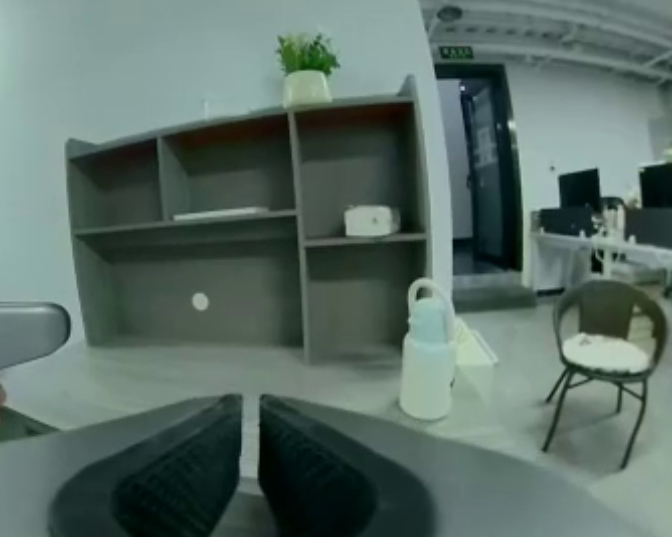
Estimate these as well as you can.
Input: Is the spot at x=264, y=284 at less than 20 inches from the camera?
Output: no
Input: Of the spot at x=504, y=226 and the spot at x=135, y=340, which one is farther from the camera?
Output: spot at x=504, y=226
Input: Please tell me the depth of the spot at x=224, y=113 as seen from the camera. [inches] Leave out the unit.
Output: 22.3
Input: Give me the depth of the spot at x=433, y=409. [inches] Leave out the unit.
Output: 17.9
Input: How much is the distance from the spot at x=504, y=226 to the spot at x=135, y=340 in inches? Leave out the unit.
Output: 142.2
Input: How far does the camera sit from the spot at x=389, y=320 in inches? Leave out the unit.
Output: 29.3
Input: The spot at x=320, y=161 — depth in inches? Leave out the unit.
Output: 26.7
